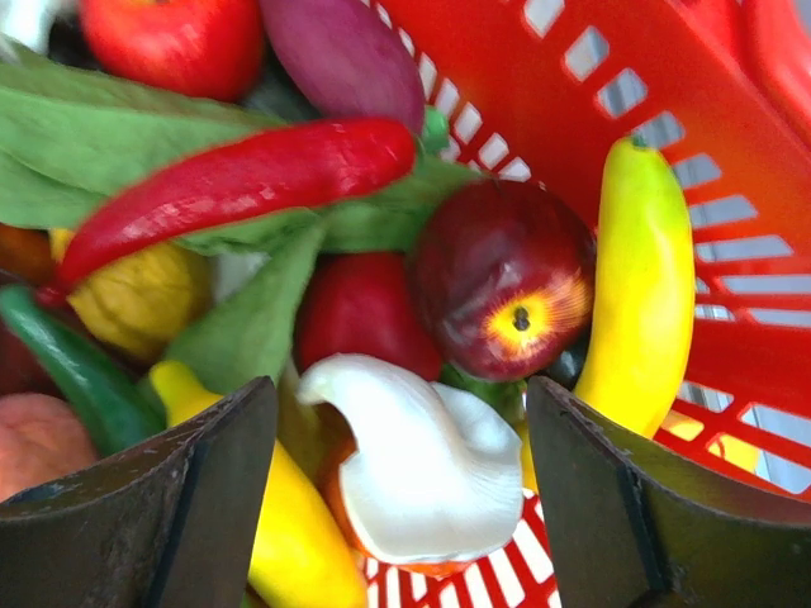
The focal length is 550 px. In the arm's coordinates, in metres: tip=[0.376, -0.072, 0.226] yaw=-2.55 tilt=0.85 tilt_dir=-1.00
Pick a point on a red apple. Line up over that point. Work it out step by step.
Red apple: at (179, 44)
Going straight down, the gripper lands at: (400, 353)
Gap right in the image ≈ -0.093 m
Gap up in the image ≈ 0.129 m
Image right, in the arm's axes = (cos(yaw), sin(yaw)) = (cos(-2.55), sin(-2.55)) = (-0.830, -0.558)
Image up, in the arm's axes = (-sin(yaw), cos(yaw)) = (0.558, -0.830)
Move = gap right × image right + gap up × image up = -0.093 × (-0.830, -0.558) + 0.129 × (0.558, -0.830) = (0.149, -0.055) m
New position = tip + move = (0.376, -0.072) + (0.149, -0.055) = (0.525, -0.127) m
Length of the move = √(0.149² + (-0.055)²) = 0.159 m
Lined up to begin with (within 0.02 m)? 0.159 ≥ 0.02, so no
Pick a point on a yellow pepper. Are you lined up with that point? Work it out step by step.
Yellow pepper: at (306, 575)
Going straight down, the gripper lands at: (400, 353)
Gap right in the image ≈ -0.034 m
Gap up in the image ≈ -0.076 m
Image right, in the arm's axes = (cos(yaw), sin(yaw)) = (cos(-2.55), sin(-2.55)) = (-0.830, -0.558)
Image up, in the arm's axes = (-sin(yaw), cos(yaw)) = (0.558, -0.830)
Move = gap right × image right + gap up × image up = -0.034 × (-0.830, -0.558) + (-0.076) × (0.558, -0.830) = (-0.014, 0.082) m
New position = tip + move = (0.376, -0.072) + (-0.014, 0.082) = (0.362, 0.010) m
Length of the move = √((-0.014)² + 0.082²) = 0.083 m
Lined up (within 0.02 m)? 0.083 ≥ 0.02, so no
